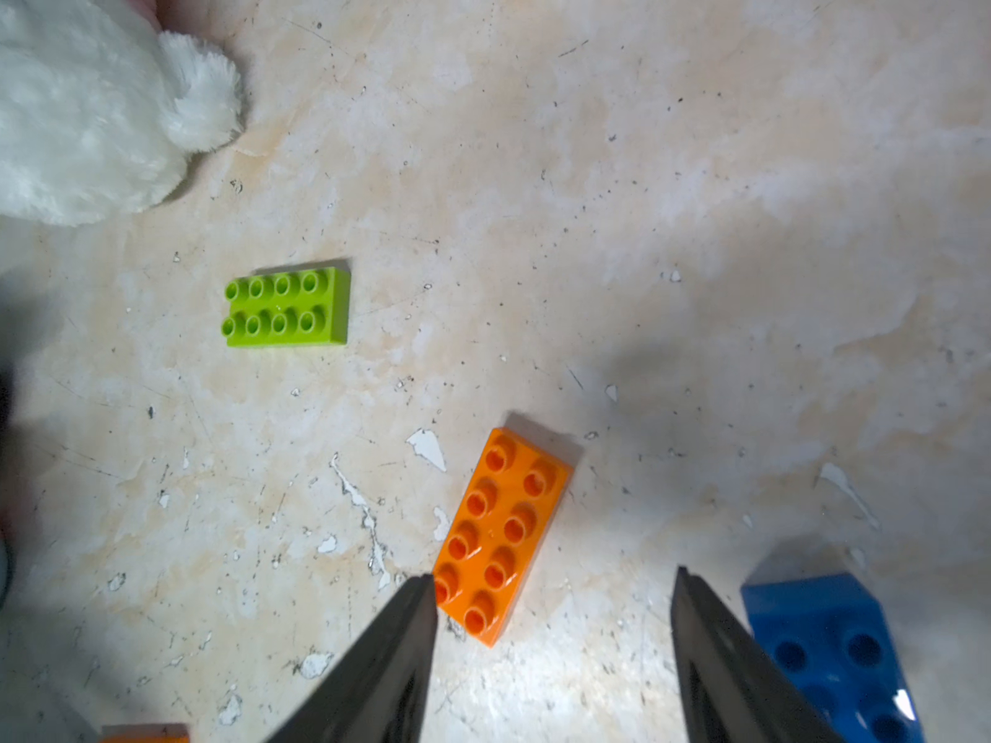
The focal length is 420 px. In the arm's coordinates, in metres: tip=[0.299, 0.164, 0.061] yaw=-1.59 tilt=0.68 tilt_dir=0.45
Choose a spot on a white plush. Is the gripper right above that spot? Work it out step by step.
White plush: pixel (44, 116)
Spot straight below the gripper: (591, 542)
Offset right in the image ≈ -0.193 m
Offset up in the image ≈ 0.143 m
Image right, in the arm's axes = (cos(yaw), sin(yaw)) = (cos(-1.59), sin(-1.59)) = (-0.019, -1.000)
Image up, in the arm's axes = (-sin(yaw), cos(yaw)) = (1.000, -0.019)
Move = offset right * image right + offset up * image up = -0.193 * (-0.019, -1.000) + 0.143 * (1.000, -0.019) = (0.147, 0.190) m
Target = tip + move = (0.299, 0.164) + (0.147, 0.190) = (0.446, 0.354) m
Length of the move = sqrt(0.147^2 + 0.190^2) = 0.240 m
Lined up (within 0.02 m)? 0.240 >= 0.02, so no
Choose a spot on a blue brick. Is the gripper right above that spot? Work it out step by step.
Blue brick: pixel (829, 636)
Spot straight below the gripper: (591, 542)
Offset right in the image ≈ 0.064 m
Offset up in the image ≈ -0.011 m
Image right, in the arm's axes = (cos(yaw), sin(yaw)) = (cos(-1.59), sin(-1.59)) = (-0.019, -1.000)
Image up, in the arm's axes = (-sin(yaw), cos(yaw)) = (1.000, -0.019)
Move = offset right * image right + offset up * image up = 0.064 * (-0.019, -1.000) + (-0.011) * (1.000, -0.019) = (-0.012, -0.064) m
Target = tip + move = (0.299, 0.164) + (-0.012, -0.064) = (0.287, 0.100) m
Length of the move = sqrt((-0.012)^2 + (-0.064)^2) = 0.065 m
Lined up (within 0.02 m)? 0.065 >= 0.02, so no
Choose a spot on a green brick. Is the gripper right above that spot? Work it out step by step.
Green brick: pixel (288, 308)
Spot straight below the gripper: (591, 542)
Offset right in the image ≈ -0.132 m
Offset up in the image ≈ 0.083 m
Image right, in the arm's axes = (cos(yaw), sin(yaw)) = (cos(-1.59), sin(-1.59)) = (-0.019, -1.000)
Image up, in the arm's axes = (-sin(yaw), cos(yaw)) = (1.000, -0.019)
Move = offset right * image right + offset up * image up = -0.132 * (-0.019, -1.000) + 0.083 * (1.000, -0.019) = (0.086, 0.130) m
Target = tip + move = (0.299, 0.164) + (0.086, 0.130) = (0.385, 0.294) m
Length of the move = sqrt(0.086^2 + 0.130^2) = 0.156 m
Lined up (within 0.02 m)? 0.156 >= 0.02, so no
